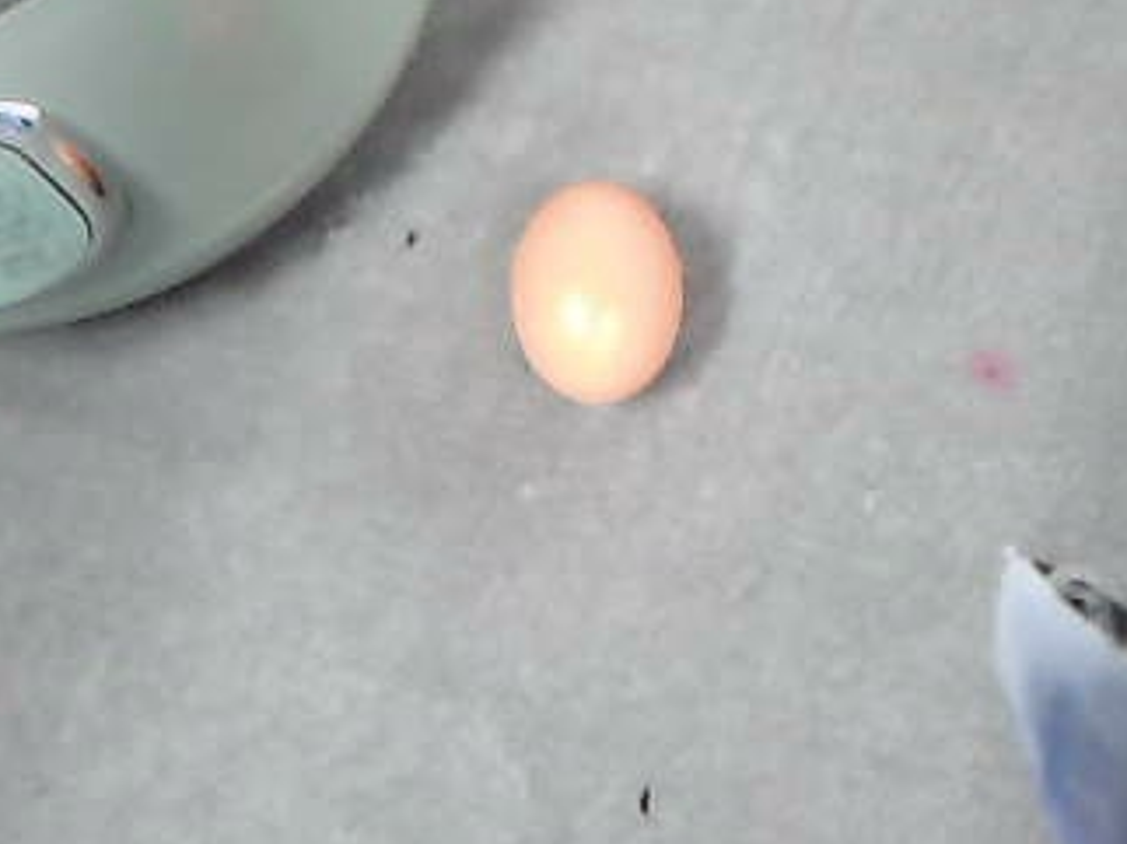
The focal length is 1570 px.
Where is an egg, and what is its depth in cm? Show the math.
Location: (596, 278)
Edge pixels: (598, 183), (598, 404)
Size in the image = 404 - 183 = 221 px
Actual size: about 5.5 cm
Distance from the camera = focal length * actual size / size in the image = 1570 * 5.5 / 221 = 39.1 cm
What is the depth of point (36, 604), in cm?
41.2
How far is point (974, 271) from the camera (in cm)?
39.5
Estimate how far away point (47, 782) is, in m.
0.390
